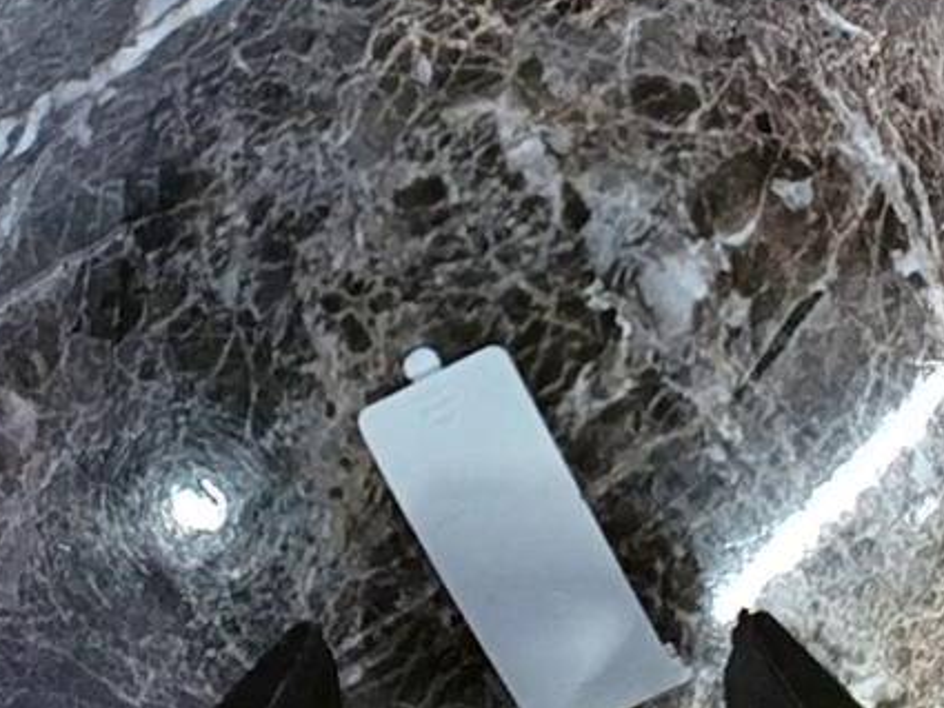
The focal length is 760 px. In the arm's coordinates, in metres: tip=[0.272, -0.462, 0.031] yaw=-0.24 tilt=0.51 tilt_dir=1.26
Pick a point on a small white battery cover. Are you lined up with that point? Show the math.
Small white battery cover: pixel (478, 478)
Going straight down, the gripper lands at: (530, 617)
Offset right in the image ≈ -0.007 m
Offset up in the image ≈ 0.023 m
Image right, in the arm's axes = (cos(yaw), sin(yaw)) = (cos(-0.24), sin(-0.24)) = (0.971, -0.238)
Image up, in the arm's axes = (-sin(yaw), cos(yaw)) = (0.238, 0.971)
Move = offset right × image right + offset up × image up = -0.007 × (0.971, -0.238) + 0.023 × (0.238, 0.971) = (-0.001, 0.024) m
New position = tip + move = (0.272, -0.462) + (-0.001, 0.024) = (0.271, -0.438) m
Distance to move = √((-0.001)² + 0.024²) = 0.024 m
Lined up (within 0.02 m)? 0.024 ≥ 0.02, so no
